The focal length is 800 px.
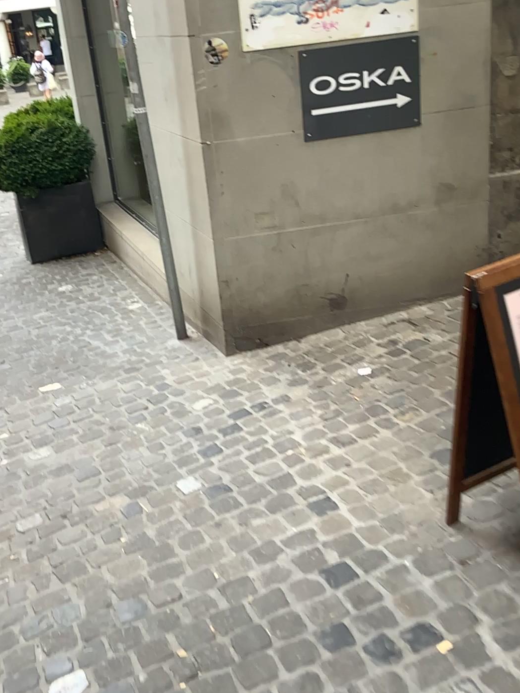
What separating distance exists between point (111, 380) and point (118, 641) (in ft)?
6.13

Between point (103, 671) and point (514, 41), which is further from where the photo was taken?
point (514, 41)

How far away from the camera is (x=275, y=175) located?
3.68 meters

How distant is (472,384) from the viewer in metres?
2.22

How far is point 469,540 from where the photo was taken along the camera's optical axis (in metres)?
2.36

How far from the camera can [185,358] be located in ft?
13.2

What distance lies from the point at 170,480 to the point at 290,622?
0.91 meters

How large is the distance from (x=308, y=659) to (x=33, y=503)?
134cm

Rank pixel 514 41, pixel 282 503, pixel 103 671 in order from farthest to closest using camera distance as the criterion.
pixel 514 41
pixel 282 503
pixel 103 671

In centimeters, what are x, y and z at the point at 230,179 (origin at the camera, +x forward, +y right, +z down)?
(367, -14, -78)

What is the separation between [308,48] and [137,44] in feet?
3.61

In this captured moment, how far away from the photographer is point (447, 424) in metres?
3.03

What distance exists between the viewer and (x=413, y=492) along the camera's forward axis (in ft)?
8.68

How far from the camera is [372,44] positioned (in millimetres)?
3530

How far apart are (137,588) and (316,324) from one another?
1.94 m

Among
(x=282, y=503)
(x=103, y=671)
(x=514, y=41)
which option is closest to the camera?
(x=103, y=671)

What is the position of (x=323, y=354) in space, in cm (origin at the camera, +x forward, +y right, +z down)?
(378, 30, 3)

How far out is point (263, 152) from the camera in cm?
364

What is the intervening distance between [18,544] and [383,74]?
2512 millimetres

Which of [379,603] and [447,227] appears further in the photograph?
[447,227]

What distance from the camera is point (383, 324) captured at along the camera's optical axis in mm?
3969

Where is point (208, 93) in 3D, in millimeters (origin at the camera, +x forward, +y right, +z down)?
(3495, -230, -1129)
